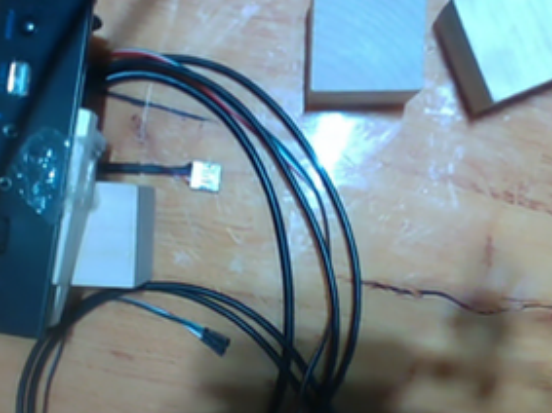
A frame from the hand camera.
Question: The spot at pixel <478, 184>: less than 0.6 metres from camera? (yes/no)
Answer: Yes.

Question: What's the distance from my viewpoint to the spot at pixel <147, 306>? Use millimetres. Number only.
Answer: 441

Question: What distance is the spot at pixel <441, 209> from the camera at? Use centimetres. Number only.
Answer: 44.1

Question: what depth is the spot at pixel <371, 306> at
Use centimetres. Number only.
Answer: 44.1

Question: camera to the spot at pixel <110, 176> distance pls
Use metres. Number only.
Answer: 0.443

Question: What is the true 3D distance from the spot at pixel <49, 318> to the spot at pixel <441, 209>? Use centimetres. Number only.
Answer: 19.7

